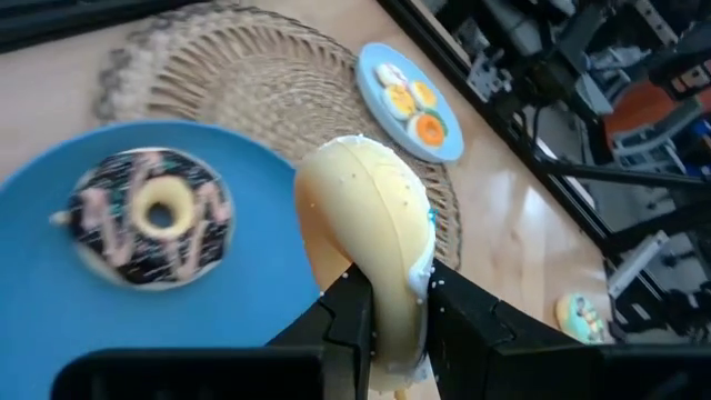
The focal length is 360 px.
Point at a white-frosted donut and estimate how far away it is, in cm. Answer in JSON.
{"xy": [367, 223], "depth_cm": 8.7}
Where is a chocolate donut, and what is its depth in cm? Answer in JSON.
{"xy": [150, 217], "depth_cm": 19.9}
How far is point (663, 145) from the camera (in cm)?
295.2
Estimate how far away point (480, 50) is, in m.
0.754
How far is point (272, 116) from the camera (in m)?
0.328
